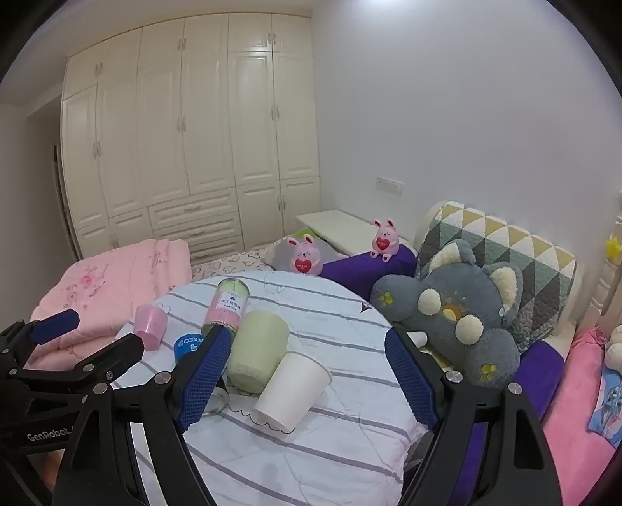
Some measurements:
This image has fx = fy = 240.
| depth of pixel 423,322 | 744 millimetres |
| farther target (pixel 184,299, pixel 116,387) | pixel 184,299 |
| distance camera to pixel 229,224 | 2010 millimetres |
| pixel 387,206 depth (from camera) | 1437 millimetres |
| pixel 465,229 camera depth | 781 millimetres |
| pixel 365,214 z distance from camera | 1676 millimetres |
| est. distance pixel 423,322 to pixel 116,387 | 866 millimetres |
